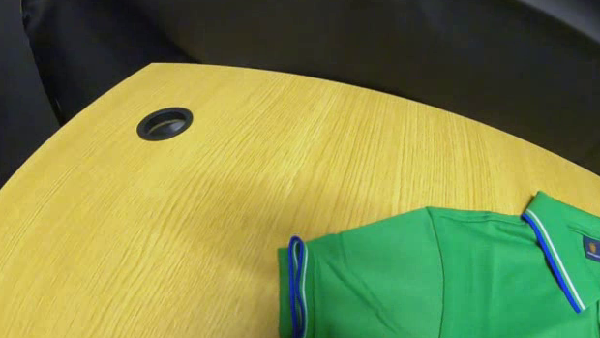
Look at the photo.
(1) Work out how far the spot at pixel (x=221, y=127) is from the spot at pixel (x=101, y=264). Answer in cm. Roughly is fine.
Solution: roughly 17 cm
(2) Work out how far the spot at pixel (x=448, y=248) is from the spot at pixel (x=241, y=186). Answer in cm. Roughly is fine.
Solution: roughly 16 cm
(3) Work out how far the spot at pixel (x=97, y=145) is from the spot at pixel (x=236, y=188). Answer in cm. Roughly is fine.
Solution: roughly 17 cm
(4) Please identify which of the spot at pixel (x=241, y=186) and the spot at pixel (x=221, y=127) is nearest the camera.
Solution: the spot at pixel (x=241, y=186)
(5) Please tell me the depth of the spot at pixel (x=448, y=248) as seen from the camera. Answer in cm. Roughly is fine.
Solution: roughly 18 cm
